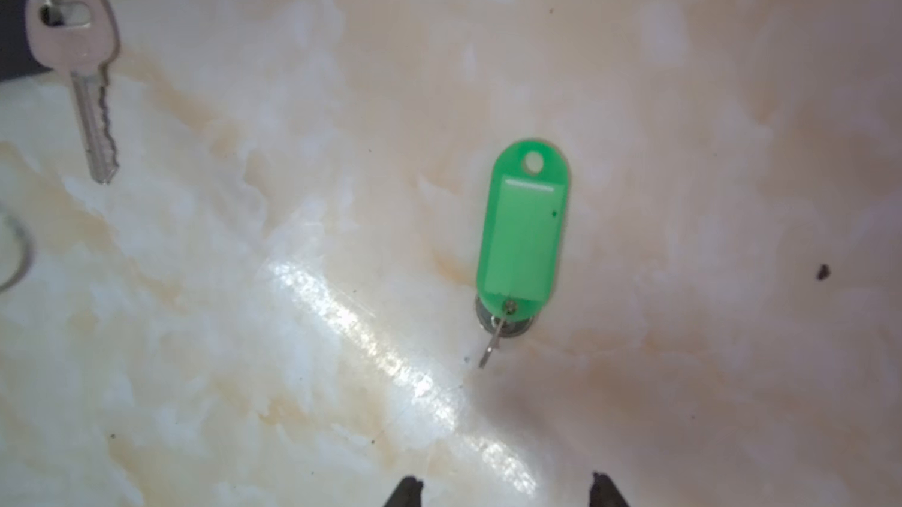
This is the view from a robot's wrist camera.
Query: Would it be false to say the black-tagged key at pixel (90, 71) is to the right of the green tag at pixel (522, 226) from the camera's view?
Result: Yes.
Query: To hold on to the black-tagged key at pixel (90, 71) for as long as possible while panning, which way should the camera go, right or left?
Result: Left.
